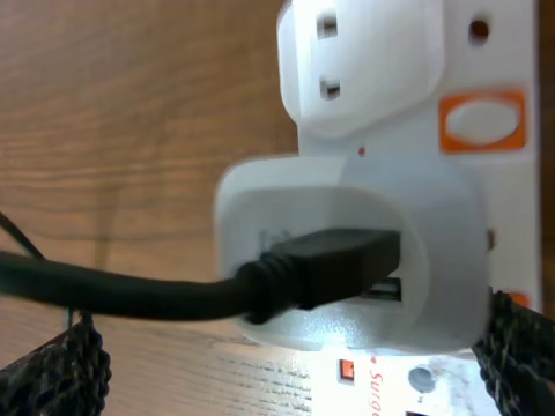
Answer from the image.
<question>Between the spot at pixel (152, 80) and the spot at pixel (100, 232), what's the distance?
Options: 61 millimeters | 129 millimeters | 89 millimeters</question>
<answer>89 millimeters</answer>
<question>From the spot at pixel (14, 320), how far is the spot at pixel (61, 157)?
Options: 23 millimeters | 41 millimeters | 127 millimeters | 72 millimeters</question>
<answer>127 millimeters</answer>
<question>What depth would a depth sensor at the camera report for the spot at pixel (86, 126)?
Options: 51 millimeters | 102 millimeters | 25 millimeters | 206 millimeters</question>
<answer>206 millimeters</answer>
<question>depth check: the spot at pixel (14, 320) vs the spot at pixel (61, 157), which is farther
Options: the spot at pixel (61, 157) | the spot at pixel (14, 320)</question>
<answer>the spot at pixel (14, 320)</answer>
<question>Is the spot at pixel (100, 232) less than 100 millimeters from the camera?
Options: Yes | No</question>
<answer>No</answer>
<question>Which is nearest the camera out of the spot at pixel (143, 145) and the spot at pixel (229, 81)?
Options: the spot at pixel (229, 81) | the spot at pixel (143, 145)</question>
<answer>the spot at pixel (229, 81)</answer>
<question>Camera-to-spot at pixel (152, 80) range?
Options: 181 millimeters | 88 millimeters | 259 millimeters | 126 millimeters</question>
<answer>181 millimeters</answer>
